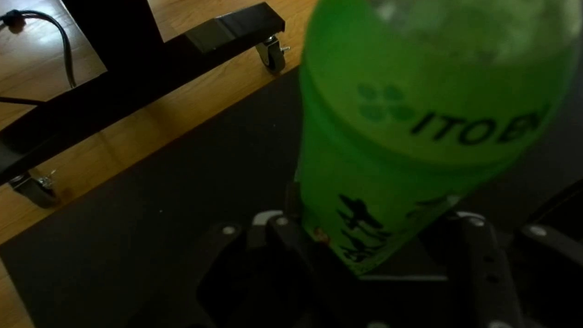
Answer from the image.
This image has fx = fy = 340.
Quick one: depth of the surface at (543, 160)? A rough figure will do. From where the picture was taken, the surface at (543, 160) is about 25 cm away.
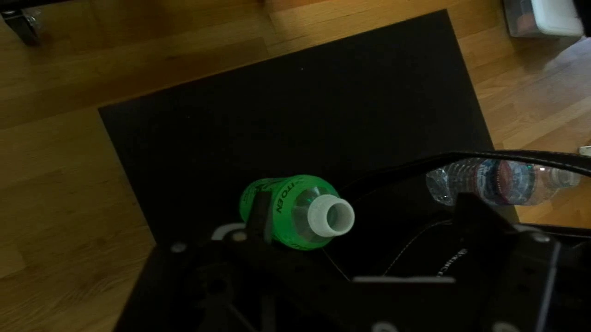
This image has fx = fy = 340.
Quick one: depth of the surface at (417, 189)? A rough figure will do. From where the picture was taken, the surface at (417, 189) is about 52 cm away.
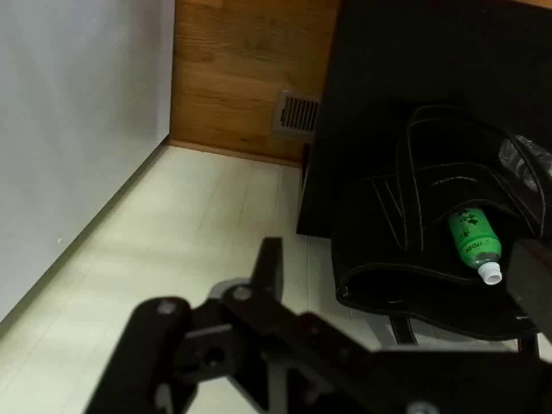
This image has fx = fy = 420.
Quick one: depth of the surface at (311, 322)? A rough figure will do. From where the picture was taken, the surface at (311, 322) is about 10 cm away.
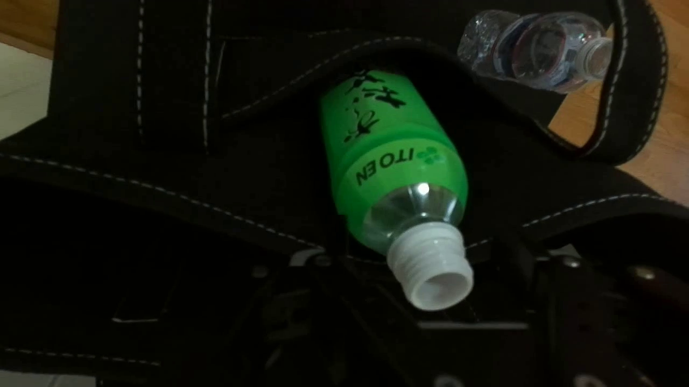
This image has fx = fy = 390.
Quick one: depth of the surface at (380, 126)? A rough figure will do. From where the picture was taken, the surface at (380, 126) is about 19 cm away.
